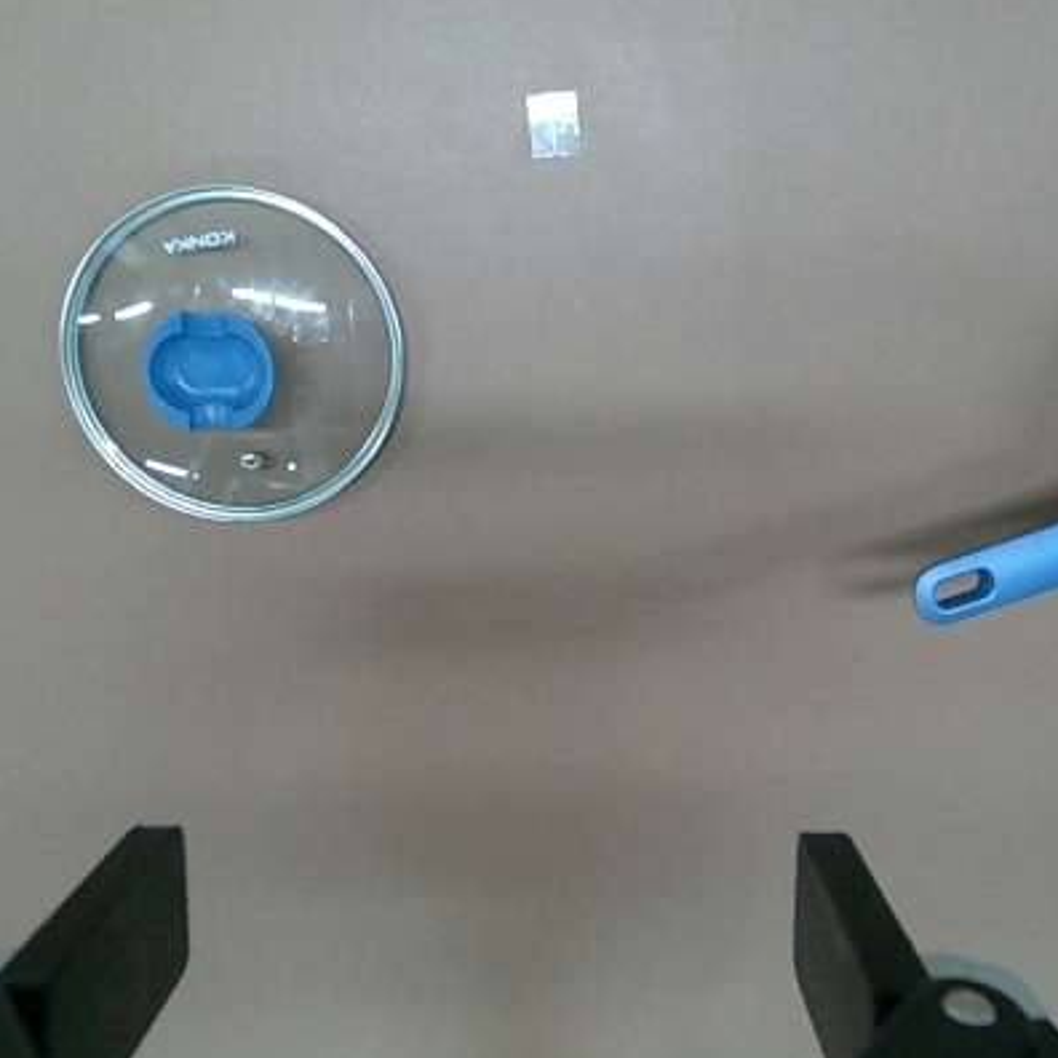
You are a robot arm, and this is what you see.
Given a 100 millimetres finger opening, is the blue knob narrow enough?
yes
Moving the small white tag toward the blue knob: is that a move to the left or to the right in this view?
left
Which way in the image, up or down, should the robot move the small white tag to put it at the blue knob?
down
